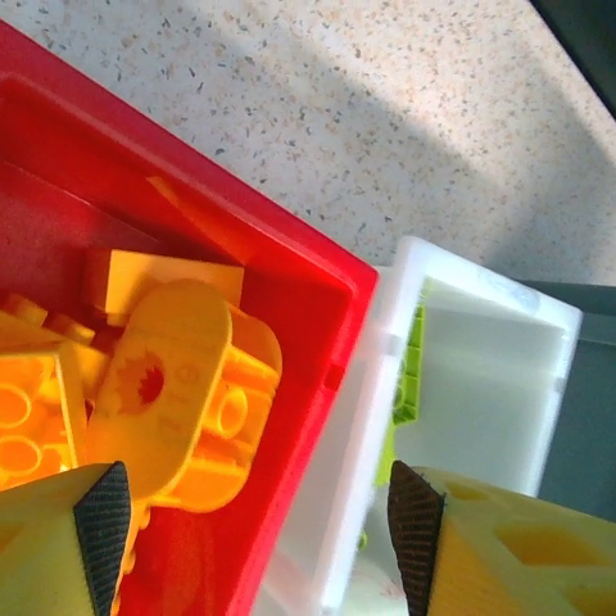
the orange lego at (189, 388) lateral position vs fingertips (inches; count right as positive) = -0.7
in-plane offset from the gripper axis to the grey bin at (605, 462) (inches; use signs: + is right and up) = 6.1, -3.6
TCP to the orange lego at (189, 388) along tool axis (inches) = 1.6
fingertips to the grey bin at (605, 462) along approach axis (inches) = 4.0
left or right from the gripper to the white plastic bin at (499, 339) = right
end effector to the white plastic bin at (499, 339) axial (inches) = 5.5
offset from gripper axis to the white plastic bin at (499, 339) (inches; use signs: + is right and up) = 4.5, -1.9
